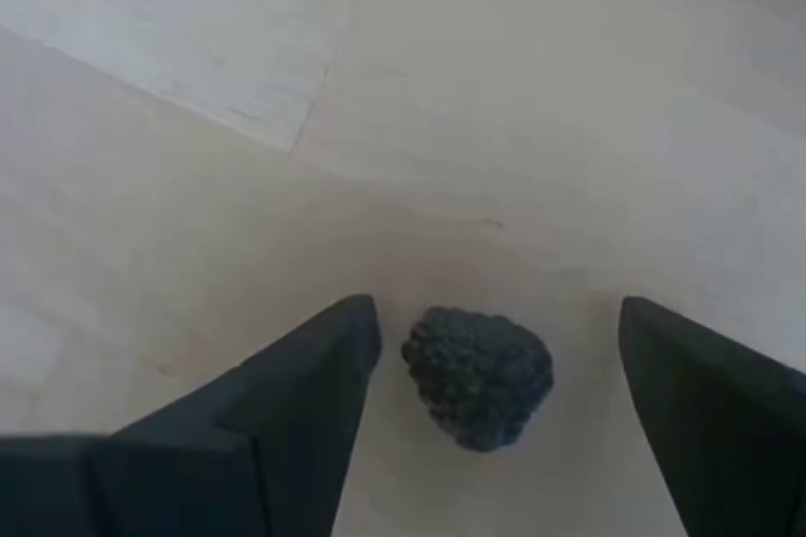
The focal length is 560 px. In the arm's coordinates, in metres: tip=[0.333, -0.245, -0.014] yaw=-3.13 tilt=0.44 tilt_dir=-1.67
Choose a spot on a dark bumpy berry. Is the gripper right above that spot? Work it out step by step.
Dark bumpy berry: at (477, 377)
Going straight down, the gripper lands at: (508, 333)
Gap right in the picture ≈ -0.007 m
Gap up in the picture ≈ -0.007 m
Picture right, in the arm's axes = (cos(yaw), sin(yaw)) = (cos(-3.13), sin(-3.13)) = (-1.000, -0.012)
Picture up, in the arm's axes = (-sin(yaw), cos(yaw)) = (0.012, -1.000)
Move = gap right × picture right + gap up × picture up = -0.007 × (-1.000, -0.012) + (-0.007) × (0.012, -1.000) = (0.007, 0.007) m
New position = tip + move = (0.333, -0.245) + (0.007, 0.007) = (0.340, -0.238) m
Length of the move = √(0.007² + 0.007²) = 0.010 m
Lined up (within 0.02 m)? 0.010 < 0.02, so yes
